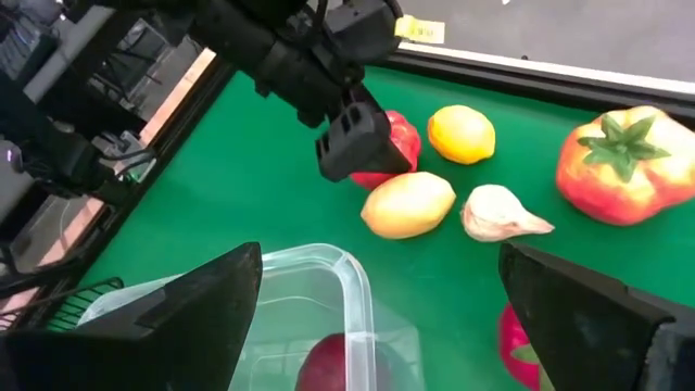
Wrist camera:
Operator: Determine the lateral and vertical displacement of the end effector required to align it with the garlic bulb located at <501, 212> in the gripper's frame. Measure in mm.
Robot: right: 101 mm / down: 48 mm
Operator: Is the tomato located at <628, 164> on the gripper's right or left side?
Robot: right
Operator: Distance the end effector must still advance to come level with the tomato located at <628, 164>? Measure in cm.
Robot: 11.6 cm
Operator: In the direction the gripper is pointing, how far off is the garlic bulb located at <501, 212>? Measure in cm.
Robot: 15.0 cm
